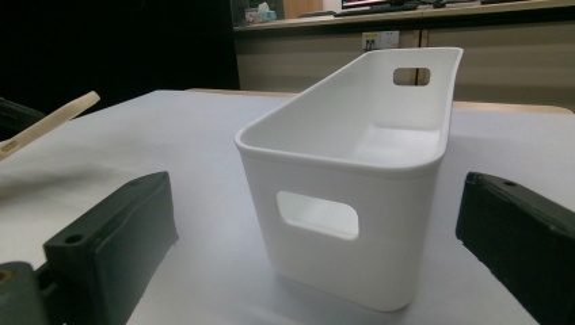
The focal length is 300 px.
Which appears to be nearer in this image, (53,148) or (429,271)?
(429,271)

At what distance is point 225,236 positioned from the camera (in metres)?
0.23

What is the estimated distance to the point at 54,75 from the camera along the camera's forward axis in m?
1.21

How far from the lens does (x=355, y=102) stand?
0.32 meters

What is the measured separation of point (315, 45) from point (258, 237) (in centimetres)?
151.1

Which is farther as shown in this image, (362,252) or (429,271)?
(429,271)

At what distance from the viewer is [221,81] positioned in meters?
1.55

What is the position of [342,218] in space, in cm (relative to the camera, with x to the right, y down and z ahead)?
(4.4, 4.6, 23.5)

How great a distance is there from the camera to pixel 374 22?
108.6 centimetres

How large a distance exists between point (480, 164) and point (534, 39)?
128.3 cm

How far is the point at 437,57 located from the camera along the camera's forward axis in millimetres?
314

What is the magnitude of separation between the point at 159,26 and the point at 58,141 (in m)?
1.30

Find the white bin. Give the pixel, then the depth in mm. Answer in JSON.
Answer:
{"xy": [353, 176], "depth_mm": 117}

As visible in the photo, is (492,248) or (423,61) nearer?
(492,248)

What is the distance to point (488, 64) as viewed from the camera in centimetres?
127.1

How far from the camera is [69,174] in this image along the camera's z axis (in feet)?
1.18

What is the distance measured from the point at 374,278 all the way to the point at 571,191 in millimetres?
212

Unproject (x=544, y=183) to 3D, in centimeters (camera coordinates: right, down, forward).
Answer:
(22.1, 1.9, 25.0)
